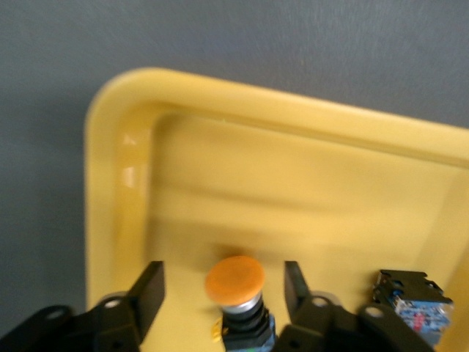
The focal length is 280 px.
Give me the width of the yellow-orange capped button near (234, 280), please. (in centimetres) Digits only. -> 3.8
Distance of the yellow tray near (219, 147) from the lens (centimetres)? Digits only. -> 17.0
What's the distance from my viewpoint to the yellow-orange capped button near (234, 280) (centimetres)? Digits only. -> 17.6
